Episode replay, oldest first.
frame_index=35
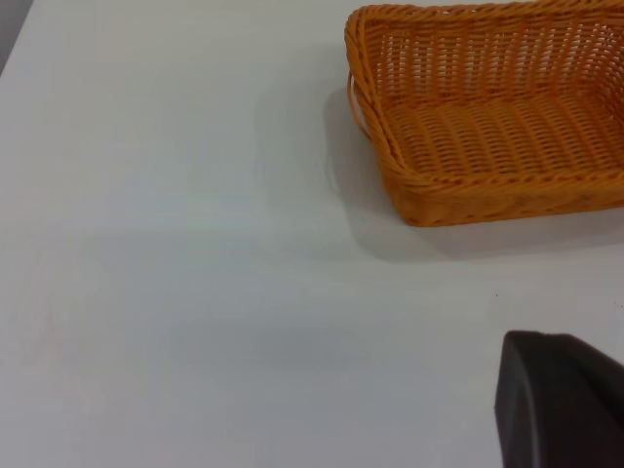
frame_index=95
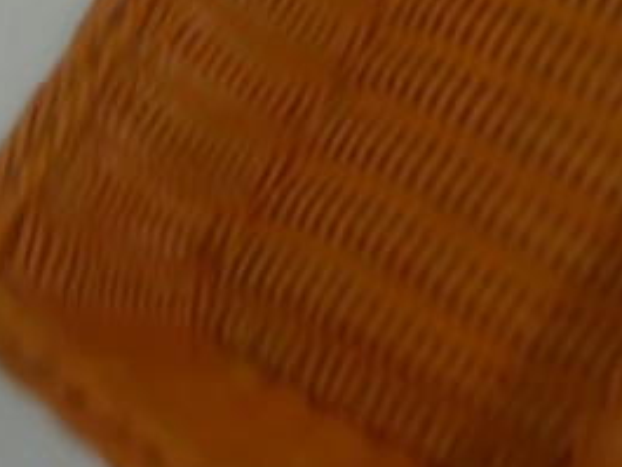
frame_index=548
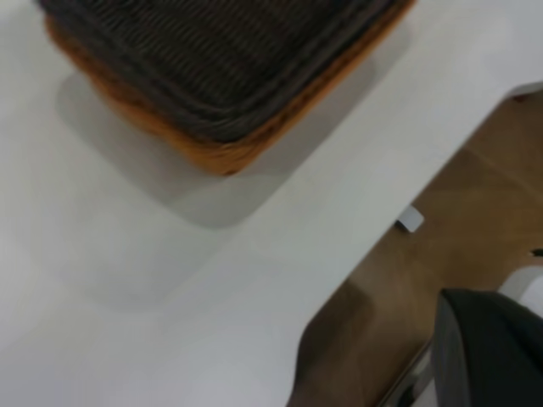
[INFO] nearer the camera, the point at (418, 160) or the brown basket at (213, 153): brown basket at (213, 153)
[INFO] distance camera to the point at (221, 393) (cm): 34
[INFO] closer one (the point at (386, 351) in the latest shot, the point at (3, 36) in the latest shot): point at (3, 36) in the latest shot
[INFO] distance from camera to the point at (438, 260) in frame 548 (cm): 133
